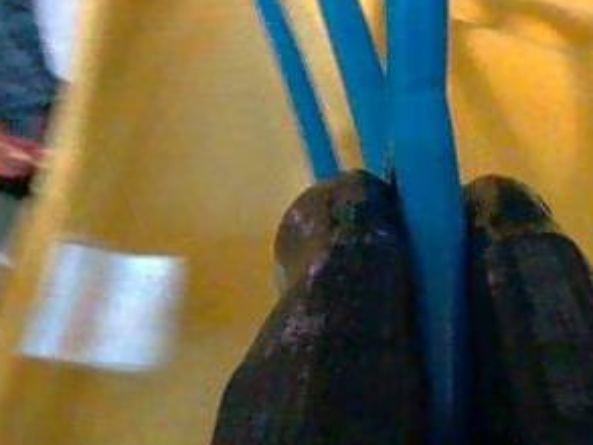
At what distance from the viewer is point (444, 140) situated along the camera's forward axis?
3.08 inches

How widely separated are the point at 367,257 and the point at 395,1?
24mm

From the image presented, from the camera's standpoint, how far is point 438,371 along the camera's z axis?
0.071 metres

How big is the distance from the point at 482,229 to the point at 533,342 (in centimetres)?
1.5

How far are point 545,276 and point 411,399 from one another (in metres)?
0.017

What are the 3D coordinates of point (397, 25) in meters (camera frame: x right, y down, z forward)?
(0.009, -0.018, 0.075)

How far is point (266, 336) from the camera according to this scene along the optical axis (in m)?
0.068

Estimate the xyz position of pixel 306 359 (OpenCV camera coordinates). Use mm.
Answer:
(1, 11, 64)

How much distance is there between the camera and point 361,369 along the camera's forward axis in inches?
2.46

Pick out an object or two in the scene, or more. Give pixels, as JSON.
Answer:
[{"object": "white label", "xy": [98, 306]}]

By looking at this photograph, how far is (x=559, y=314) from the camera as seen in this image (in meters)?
0.066

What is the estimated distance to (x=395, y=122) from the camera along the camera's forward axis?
0.080 meters

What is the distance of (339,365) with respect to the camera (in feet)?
0.206

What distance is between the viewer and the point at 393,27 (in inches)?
2.98
